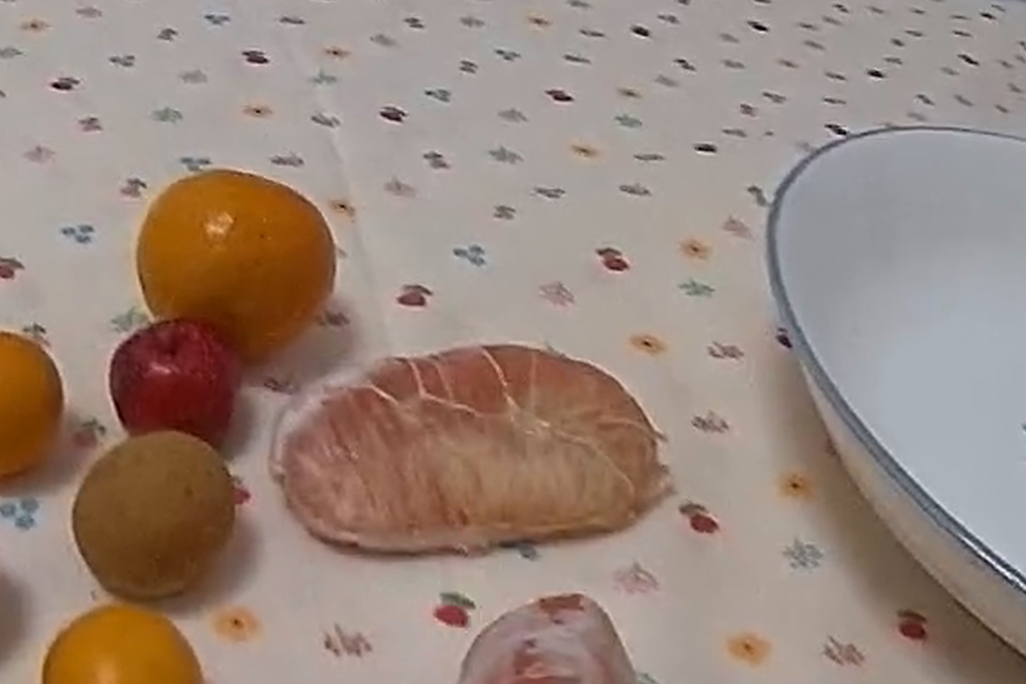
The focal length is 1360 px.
how wide is the peeled pomelo segment located at (477, 446), more than 7 centimetres? Answer yes or no.
Answer:
No
Report the depth value at the small red fruit located at (175, 381).
Answer:
Approximately 23 centimetres
Checking: how far is the peeled pomelo segment located at (477, 446) from my camera right now?
Answer:
Approximately 23 centimetres
